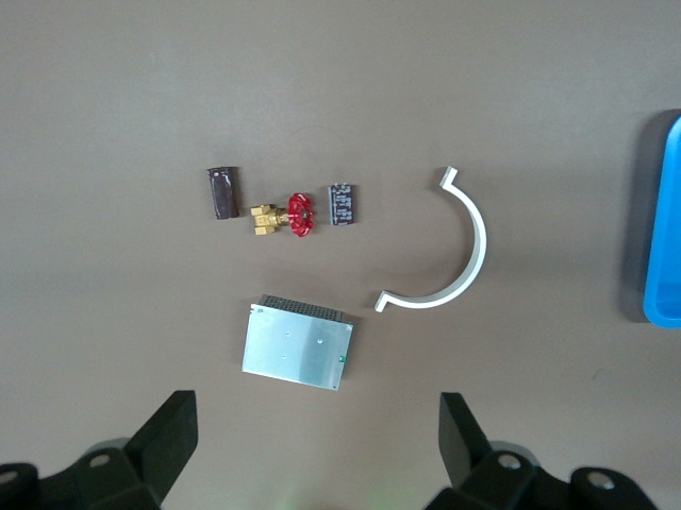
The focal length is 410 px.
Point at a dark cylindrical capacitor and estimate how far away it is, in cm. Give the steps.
Location: (223, 177)
Opposite edges: (222, 167), (227, 217)
Size in pixels = √((227 − 222)² + (217 − 167)²) = 50 px
Physical size ≈ 6.0 cm
Depth = focal length × physical size / size in pixels = 410 × 6.0 / 50 = 49.2 cm
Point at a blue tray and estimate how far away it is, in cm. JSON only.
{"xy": [663, 284], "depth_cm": 52.3}
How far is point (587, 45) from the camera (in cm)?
45.5
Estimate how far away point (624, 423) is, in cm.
57.9
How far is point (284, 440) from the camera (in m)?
0.611
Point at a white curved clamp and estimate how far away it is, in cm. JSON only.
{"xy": [474, 266], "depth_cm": 50.5}
